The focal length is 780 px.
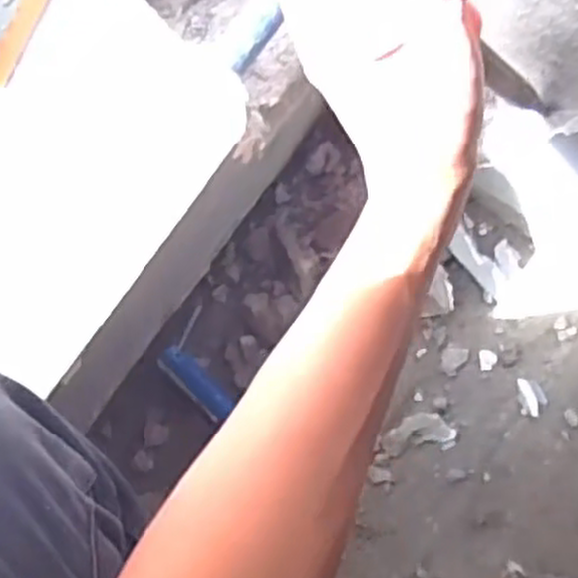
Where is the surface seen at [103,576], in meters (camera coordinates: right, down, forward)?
(-0.073, 0.113, 0.293)

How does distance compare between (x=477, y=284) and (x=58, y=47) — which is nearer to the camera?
(x=58, y=47)

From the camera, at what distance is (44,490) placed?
282 mm

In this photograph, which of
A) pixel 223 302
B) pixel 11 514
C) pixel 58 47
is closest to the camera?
pixel 11 514

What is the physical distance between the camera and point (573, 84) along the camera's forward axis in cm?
49.0

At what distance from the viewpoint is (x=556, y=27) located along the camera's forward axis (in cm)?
46.6

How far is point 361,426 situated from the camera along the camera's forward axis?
0.32 m

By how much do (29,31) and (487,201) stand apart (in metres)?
0.39

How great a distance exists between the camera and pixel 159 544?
285 mm

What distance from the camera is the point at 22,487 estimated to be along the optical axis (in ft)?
0.90

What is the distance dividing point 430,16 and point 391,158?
0.06 m

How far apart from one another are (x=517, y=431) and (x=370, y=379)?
0.39m

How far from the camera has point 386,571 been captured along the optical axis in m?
0.64

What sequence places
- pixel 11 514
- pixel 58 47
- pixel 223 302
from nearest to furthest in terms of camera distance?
pixel 11 514 → pixel 58 47 → pixel 223 302

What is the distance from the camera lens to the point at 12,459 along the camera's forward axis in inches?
10.86

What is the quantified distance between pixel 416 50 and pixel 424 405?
0.39m

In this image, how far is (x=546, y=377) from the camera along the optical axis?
0.67 m

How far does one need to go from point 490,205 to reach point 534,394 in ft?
0.52

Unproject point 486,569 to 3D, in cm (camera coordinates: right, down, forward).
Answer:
(16.7, 23.7, 64.4)

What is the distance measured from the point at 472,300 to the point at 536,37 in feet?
0.80

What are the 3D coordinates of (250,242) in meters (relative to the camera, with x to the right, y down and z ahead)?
(-0.033, -0.035, 0.659)
